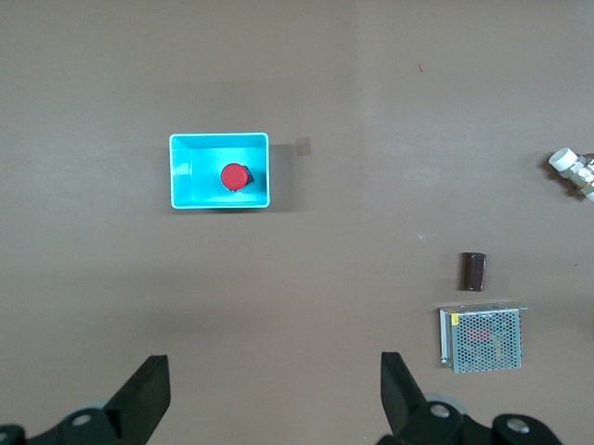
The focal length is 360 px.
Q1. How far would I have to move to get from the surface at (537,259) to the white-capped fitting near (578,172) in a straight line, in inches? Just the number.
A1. 5.9

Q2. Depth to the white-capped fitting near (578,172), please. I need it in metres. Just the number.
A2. 0.562

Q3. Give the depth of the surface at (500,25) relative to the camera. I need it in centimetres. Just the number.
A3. 58.0

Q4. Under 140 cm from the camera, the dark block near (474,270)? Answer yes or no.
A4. yes

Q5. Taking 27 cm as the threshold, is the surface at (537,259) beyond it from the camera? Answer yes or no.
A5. yes

